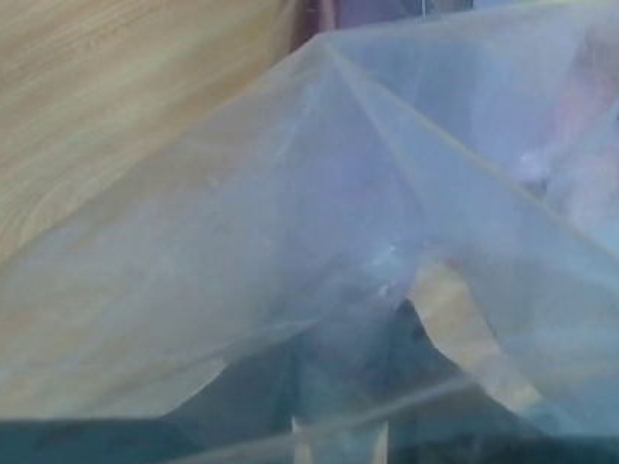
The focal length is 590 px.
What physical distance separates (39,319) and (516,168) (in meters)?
0.200

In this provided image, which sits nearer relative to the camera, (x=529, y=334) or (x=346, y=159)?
(x=346, y=159)

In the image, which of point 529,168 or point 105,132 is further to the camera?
point 529,168

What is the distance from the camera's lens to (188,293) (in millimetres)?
234

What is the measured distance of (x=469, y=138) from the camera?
0.237 meters

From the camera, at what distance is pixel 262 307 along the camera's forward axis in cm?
23.5

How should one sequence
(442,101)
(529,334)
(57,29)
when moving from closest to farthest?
(57,29)
(442,101)
(529,334)

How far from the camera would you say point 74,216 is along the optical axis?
8.95 inches

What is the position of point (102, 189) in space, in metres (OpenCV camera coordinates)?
(-0.077, -0.016, 0.226)

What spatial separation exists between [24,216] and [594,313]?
24.9 cm

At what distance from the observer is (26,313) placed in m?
0.229

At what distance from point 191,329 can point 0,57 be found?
119mm

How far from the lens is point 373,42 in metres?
0.224

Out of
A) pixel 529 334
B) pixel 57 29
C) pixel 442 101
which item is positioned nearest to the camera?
pixel 57 29

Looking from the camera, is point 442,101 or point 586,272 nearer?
point 442,101

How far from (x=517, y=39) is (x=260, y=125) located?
11.2 cm

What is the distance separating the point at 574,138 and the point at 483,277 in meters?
0.072

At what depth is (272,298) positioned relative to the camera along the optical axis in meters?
0.235

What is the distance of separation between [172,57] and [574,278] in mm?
198

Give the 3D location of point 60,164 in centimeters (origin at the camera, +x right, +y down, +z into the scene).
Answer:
(-9.1, -2.5, 22.2)

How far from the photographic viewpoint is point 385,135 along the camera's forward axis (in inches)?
9.14

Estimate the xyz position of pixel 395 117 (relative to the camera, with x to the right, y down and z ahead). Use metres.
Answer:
(0.034, -0.045, 0.231)

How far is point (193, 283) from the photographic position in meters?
0.234
